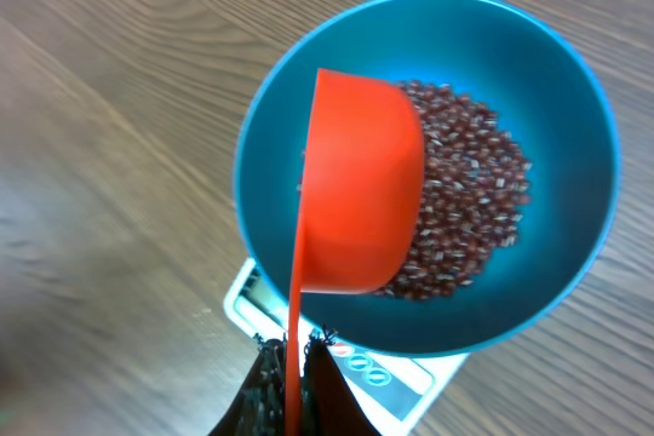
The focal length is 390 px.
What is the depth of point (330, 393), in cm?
6.6
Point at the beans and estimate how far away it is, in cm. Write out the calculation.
Location: (471, 182)
Edge pixels: (447, 296), (469, 97)
Apparent size = √((469 - 447)² + (296 - 97)²) = 200 px
True size ≈ 11.1 cm
Distance = focal length × true size / apparent size = 390 × 11.1 / 200 = 21.6 cm
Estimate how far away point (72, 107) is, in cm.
38.8
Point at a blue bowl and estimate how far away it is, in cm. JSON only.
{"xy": [580, 230], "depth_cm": 16.2}
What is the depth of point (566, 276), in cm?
15.5
